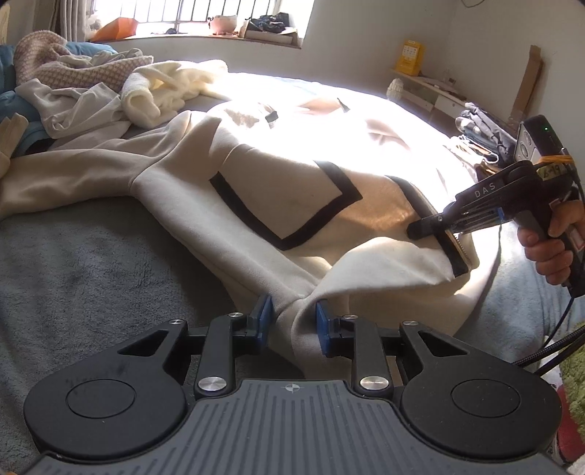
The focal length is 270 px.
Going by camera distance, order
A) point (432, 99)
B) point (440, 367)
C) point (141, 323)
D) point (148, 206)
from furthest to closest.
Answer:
1. point (432, 99)
2. point (148, 206)
3. point (141, 323)
4. point (440, 367)

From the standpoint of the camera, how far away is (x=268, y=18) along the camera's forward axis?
1.572m

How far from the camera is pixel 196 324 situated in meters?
0.199

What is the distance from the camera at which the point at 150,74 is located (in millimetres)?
431

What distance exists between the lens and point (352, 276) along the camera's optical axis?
17.0 centimetres

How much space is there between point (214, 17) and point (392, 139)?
1.898 meters

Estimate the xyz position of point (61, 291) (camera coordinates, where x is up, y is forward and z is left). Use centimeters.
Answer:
(-4.3, 17.0, 20.1)

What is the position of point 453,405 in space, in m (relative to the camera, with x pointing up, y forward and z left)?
(-0.040, 0.049, -0.038)

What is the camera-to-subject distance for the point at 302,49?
1489 millimetres

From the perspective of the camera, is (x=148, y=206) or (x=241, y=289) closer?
(x=241, y=289)

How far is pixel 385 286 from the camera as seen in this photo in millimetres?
172

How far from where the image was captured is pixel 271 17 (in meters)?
1.578

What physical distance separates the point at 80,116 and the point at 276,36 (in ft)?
5.516

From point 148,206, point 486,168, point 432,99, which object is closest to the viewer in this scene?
point 148,206

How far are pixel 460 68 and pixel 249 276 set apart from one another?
230.0 cm

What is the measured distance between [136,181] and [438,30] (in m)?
2.393

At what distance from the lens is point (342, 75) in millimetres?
1658

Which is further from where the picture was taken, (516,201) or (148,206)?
(148,206)

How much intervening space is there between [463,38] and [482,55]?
9.50 inches

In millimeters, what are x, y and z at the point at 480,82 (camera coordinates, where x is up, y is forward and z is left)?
(1156, 1391, -1346)

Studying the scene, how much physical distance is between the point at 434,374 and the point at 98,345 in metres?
0.215

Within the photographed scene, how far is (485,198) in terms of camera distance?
7.85 inches

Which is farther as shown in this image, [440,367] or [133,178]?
[133,178]
